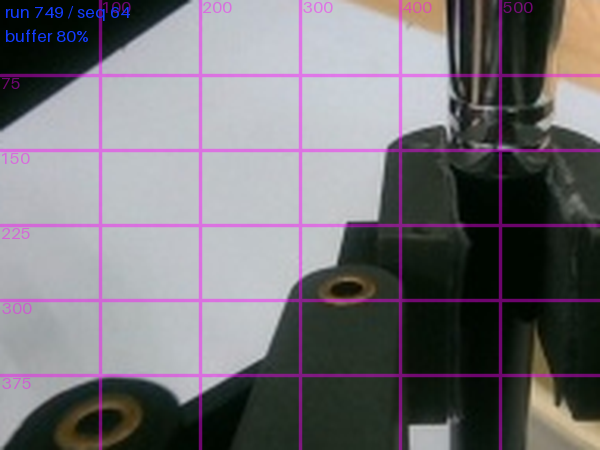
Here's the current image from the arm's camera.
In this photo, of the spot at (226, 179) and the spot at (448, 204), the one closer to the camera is the spot at (448, 204).
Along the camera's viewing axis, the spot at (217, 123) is 457 millimeters out.
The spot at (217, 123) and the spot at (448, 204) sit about 383 millimeters from each other.
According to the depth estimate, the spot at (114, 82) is 529 millimeters from the camera.
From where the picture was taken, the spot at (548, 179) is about 91 millimeters away.
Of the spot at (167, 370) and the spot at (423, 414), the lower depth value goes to the spot at (423, 414).
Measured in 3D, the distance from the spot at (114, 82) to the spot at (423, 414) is 486 millimeters.
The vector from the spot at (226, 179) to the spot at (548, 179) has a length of 336 millimeters.
